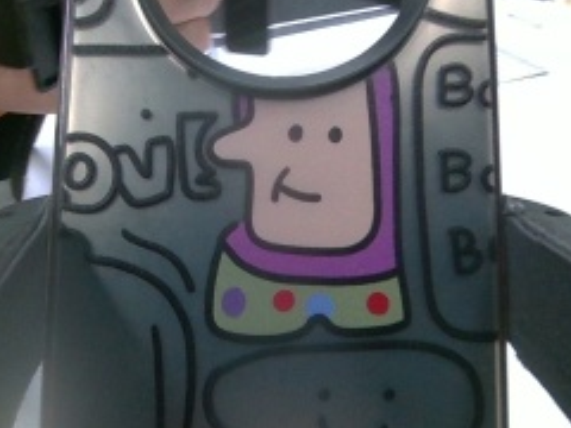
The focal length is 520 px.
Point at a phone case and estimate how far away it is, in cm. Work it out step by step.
Position in the image: (277, 326)
Endpoints: (55, 190), (496, 190)
Apparent span = 496 - 55 = 441 px
Actual span ≈ 6.8 cm
Depth = focal length × actual span / apparent span = 520 × 6.8 / 441 = 8.0 cm
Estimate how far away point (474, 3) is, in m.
0.083
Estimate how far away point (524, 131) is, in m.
0.318
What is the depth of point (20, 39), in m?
0.096
